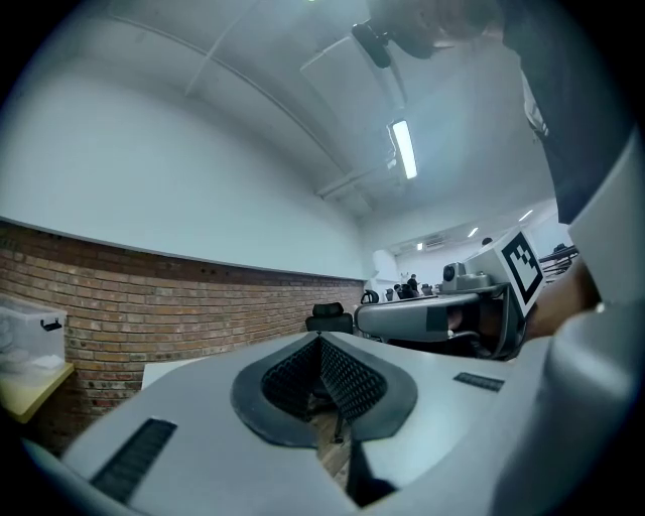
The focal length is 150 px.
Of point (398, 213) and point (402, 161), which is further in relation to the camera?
point (398, 213)

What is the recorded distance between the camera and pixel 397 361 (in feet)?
0.20

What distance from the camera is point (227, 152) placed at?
113.8 cm

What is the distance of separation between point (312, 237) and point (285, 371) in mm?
1942

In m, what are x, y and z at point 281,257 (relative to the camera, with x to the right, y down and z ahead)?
(-0.389, 0.000, 1.458)

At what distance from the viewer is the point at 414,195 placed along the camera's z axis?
305.7 cm

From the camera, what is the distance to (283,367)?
0.07m

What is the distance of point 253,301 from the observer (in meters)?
1.24

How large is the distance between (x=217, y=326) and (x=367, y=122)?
275.1cm

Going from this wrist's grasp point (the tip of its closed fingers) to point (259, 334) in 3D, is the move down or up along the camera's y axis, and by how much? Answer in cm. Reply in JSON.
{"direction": "down", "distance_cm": 61.4}

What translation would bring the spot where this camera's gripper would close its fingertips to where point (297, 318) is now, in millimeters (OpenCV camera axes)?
(-269, 625, 1487)

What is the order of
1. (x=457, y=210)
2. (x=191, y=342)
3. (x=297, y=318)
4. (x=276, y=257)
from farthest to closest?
(x=457, y=210), (x=297, y=318), (x=276, y=257), (x=191, y=342)

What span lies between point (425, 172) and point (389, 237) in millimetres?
1568

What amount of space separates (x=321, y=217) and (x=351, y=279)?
1.27 meters

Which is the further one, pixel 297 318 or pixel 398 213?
pixel 398 213

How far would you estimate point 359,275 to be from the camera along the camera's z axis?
9.861 feet

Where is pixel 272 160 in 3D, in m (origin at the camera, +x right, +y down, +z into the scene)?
(-0.605, -1.201, 1.653)

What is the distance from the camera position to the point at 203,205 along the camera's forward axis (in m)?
0.92

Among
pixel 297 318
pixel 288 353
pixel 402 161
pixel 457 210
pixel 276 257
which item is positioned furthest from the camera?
pixel 457 210

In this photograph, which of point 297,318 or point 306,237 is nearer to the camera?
point 297,318

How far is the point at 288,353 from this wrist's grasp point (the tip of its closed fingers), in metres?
0.04

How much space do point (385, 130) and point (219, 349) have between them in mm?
3052

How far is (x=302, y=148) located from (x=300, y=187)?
59.0 cm

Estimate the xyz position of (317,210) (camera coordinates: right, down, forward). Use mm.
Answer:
(-55, -728, 2270)

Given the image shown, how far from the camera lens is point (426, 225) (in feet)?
9.40

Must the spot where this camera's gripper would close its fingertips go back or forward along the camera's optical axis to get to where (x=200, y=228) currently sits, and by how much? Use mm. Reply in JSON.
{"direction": "forward", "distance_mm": 766}

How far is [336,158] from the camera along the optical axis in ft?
7.03
